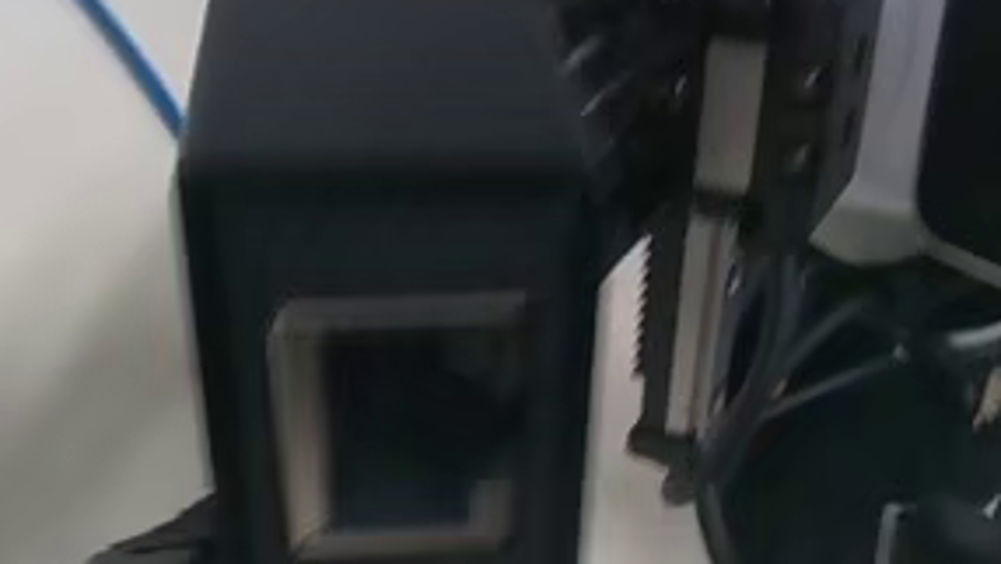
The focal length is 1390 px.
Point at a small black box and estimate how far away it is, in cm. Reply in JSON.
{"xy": [386, 194], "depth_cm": 7.3}
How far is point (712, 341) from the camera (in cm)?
18.6
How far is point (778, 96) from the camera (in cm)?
16.7
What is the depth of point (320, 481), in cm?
8.0
